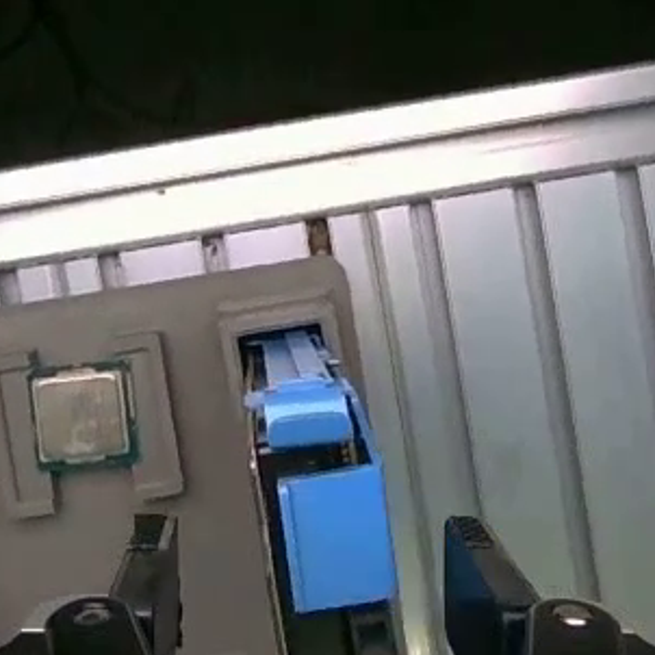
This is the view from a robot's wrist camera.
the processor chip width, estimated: 34 millimetres.
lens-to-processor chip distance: 305 millimetres.
